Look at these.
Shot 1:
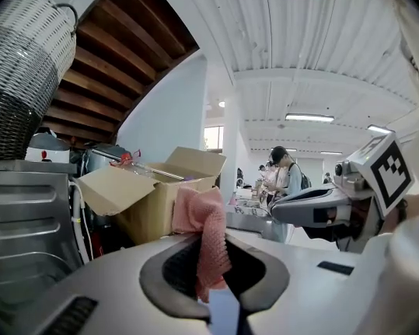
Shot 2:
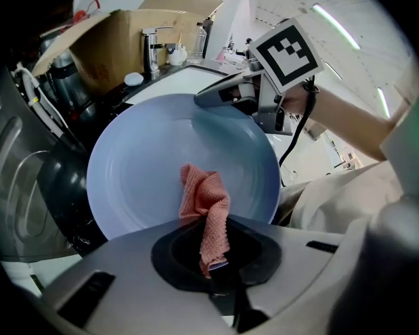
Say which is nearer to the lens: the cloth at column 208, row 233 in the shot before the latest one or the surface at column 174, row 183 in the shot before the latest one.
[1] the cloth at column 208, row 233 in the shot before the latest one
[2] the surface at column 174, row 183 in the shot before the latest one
[1]
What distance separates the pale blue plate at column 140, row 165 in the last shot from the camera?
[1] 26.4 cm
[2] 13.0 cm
[2]
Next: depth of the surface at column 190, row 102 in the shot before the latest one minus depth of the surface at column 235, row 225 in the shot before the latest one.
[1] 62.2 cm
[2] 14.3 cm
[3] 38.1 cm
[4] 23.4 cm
[1]
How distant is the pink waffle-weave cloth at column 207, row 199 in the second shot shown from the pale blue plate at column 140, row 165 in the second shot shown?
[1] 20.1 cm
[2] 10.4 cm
[2]
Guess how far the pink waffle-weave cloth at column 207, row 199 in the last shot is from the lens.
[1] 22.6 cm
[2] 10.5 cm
[2]
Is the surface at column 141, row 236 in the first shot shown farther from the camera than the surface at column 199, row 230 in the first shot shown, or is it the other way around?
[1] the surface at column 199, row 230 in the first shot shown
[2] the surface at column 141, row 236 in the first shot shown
[2]
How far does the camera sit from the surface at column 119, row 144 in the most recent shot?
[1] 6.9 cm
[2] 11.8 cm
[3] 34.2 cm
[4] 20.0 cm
[2]
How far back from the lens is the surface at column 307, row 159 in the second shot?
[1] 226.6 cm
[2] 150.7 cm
[2]
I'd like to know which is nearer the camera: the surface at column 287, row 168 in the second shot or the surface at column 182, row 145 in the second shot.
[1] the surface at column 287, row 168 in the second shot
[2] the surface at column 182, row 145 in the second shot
[2]
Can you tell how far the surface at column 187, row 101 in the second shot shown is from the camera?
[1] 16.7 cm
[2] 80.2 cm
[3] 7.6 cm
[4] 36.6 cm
[1]
